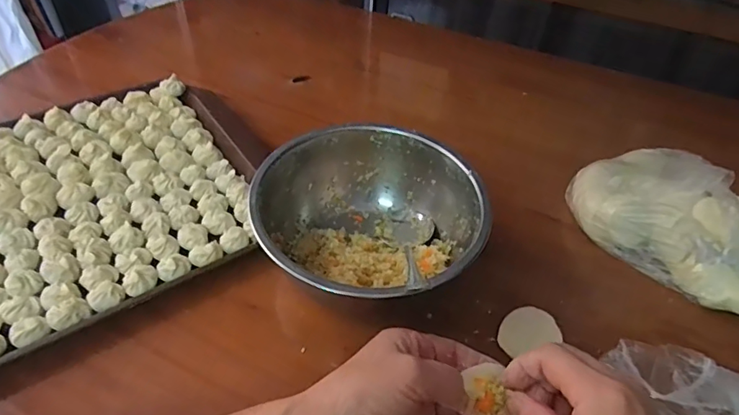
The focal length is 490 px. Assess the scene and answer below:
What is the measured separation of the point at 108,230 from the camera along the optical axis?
1.435 feet

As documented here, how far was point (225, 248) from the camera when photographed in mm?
435

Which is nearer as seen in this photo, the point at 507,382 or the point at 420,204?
the point at 507,382

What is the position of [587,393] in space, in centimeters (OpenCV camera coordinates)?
(11.7, 10.0, 26.6)

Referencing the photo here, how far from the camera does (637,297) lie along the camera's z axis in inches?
18.66

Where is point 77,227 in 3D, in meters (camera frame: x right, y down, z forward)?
(-0.255, 0.018, 0.432)

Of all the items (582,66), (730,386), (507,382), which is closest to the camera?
(507,382)

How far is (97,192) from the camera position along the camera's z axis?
46.5 centimetres

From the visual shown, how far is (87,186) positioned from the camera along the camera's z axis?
1.529 ft

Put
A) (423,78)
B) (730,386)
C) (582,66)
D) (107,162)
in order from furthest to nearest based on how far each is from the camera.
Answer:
(423,78) > (582,66) > (107,162) > (730,386)

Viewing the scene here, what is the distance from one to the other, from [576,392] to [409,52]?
812 mm

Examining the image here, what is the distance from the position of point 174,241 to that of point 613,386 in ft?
1.146

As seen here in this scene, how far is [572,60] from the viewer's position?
34.01 inches

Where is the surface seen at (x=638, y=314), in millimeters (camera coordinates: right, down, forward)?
(258, 103, 474)

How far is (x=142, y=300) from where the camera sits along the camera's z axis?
0.392 meters

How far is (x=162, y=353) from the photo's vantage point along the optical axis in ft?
1.238

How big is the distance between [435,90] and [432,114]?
5.6 centimetres

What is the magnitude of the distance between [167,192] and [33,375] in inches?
7.22

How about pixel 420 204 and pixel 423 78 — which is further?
pixel 423 78

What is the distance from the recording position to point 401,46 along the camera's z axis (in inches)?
38.09

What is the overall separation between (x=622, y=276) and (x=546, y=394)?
22.0 cm

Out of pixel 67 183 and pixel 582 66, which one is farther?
pixel 582 66

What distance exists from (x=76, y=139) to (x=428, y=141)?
364 millimetres
